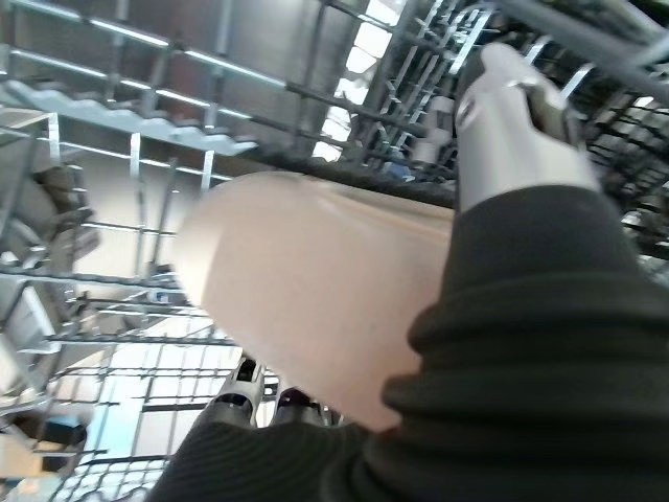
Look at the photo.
Estimate the distance between the camera and the point at (489,164). (in m) Answer: 0.066m.
Looking at this photo, what's the depth of the cream plate at pixel (304,303) in m? Answer: 0.080m.
For the log: distance between the cream plate at pixel (304,303) and the point at (340,267) in m? Answer: 0.013m.
